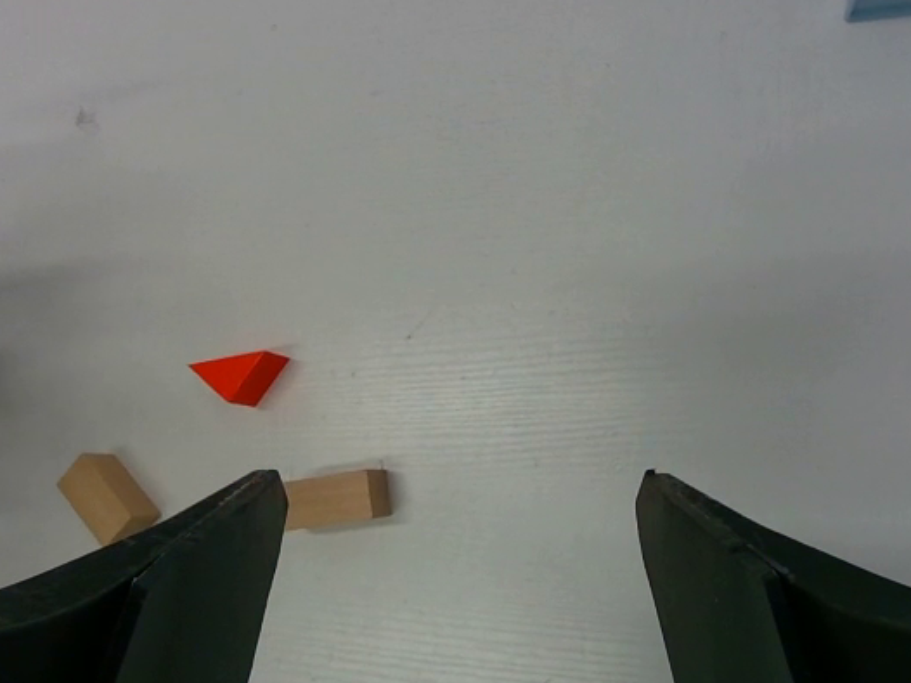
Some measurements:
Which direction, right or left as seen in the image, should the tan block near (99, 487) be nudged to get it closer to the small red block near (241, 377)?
right
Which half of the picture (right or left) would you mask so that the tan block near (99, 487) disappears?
left
